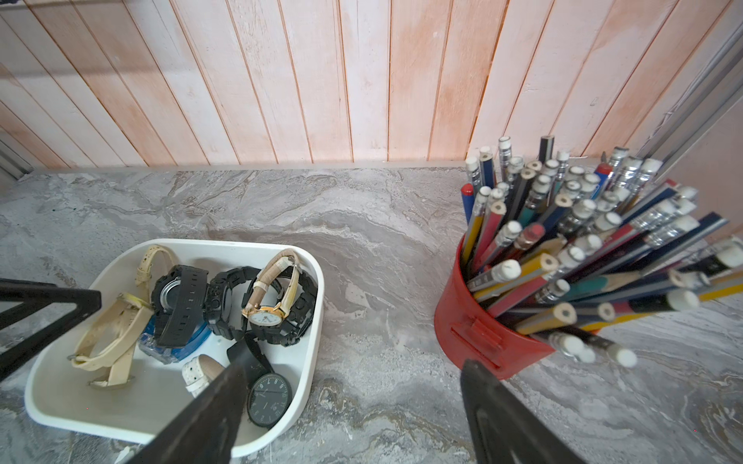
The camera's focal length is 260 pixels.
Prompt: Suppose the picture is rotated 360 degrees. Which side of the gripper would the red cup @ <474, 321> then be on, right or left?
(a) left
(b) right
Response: b

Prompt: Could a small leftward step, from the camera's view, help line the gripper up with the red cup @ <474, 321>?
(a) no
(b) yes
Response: a

